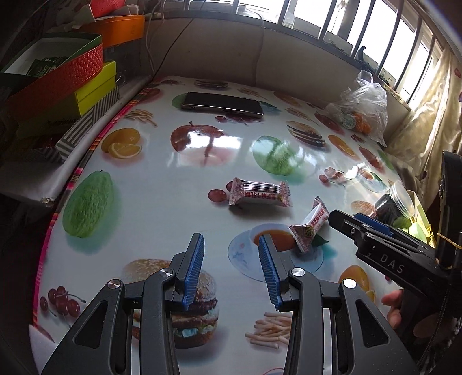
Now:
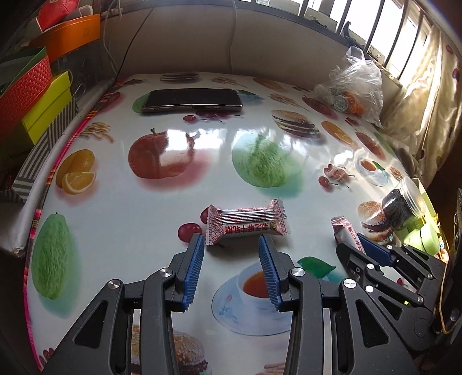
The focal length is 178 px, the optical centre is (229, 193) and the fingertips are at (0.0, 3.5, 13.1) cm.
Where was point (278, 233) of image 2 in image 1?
[283, 204]
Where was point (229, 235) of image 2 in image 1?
[247, 199]
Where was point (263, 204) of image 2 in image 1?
[273, 183]
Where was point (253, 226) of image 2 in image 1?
[265, 194]
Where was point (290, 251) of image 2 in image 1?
[292, 220]
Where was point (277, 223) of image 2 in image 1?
[282, 197]
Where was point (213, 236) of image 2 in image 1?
[235, 198]
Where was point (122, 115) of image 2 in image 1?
[163, 107]
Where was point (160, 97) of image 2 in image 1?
[196, 98]
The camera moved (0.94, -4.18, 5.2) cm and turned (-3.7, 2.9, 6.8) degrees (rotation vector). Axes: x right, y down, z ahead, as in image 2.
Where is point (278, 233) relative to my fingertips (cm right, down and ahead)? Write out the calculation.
Same point in image 1: (283, 204)
Lens distortion: small
Corrected for the turn = (283, 204) rotated by (3.7, -2.9, -6.8) degrees = (274, 187)
Disparity in y = 187 − 233 = -46 px
Pixels from centre = 187 − 193 = -6 px
Depth = (focal length × move down − pixels from centre × move ahead) ÷ disparity = (178 × (-4.18) − (-6) × 5.2) ÷ (-46) = (-744.04 − (-31.2)) ÷ (-46) = -712.84 ÷ (-46) = 15.5 cm
Right of the camera ≈ 4.5 cm
Down from the camera ≈ 3.6 cm
From the fingertips = (right, down, depth) − fingertips = (4.5, 3.6, 15.5) − (0.0, 3.5, 13.1) = (4.5, 0.1, 2.4) cm
Would closing now pinch that exact spot? no
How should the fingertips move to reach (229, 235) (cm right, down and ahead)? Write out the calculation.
Same point in image 1: (247, 199)
Lens distortion: small
Corrected for the turn = (247, 199) rotated by (3.7, -2.9, -6.8) degrees = (238, 186)
Disparity in y = 186 − 235 = -49 px
Pixels from centre = 186 − 193 = -7 px
Depth = (focal length × move down − pixels from centre × move ahead) ÷ disparity = (178 × (-4.18) − (-7) × 5.2) ÷ (-49) = (-744.04 − (-36.4)) ÷ (-49) = -707.64 ÷ (-49) = 14.4 cm
Right of the camera = (x − centre x) × depth ÷ focal length = (229 − 229) × 14.4 ÷ 178 = 0.0 cm
Down from the camera = (y − centre y) × depth ÷ focal length = (235 − 193) × 14.4 ÷ 178 = 3.4 cm
From the fingertips = (right, down, depth) − fingertips = (0.0, 3.4, 14.4) − (0.0, 3.5, 13.1) = (0.0, -0.1, 1.3) cm
Would closing now pinch that exact spot? maybe
